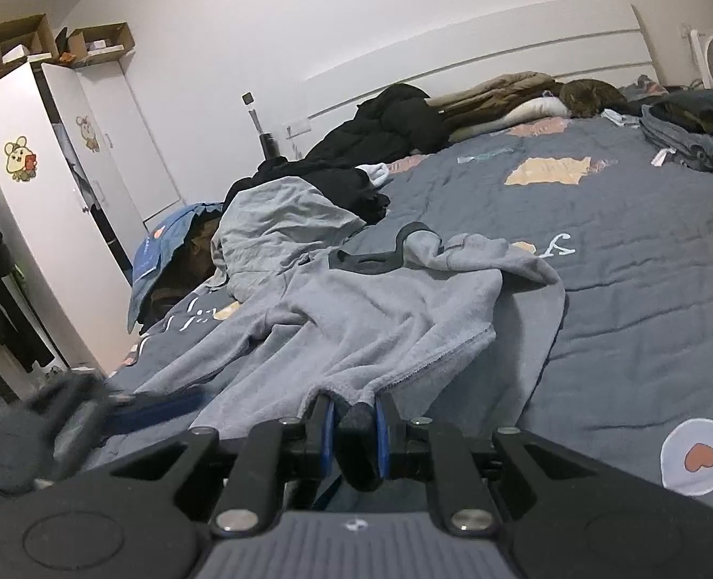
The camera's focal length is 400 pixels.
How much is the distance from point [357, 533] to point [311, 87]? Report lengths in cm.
206.6

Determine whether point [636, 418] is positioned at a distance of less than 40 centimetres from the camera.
yep

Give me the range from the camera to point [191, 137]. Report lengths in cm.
222.9

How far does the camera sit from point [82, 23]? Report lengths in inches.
75.7

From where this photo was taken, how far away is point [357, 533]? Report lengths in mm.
53

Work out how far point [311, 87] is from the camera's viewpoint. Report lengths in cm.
182.5

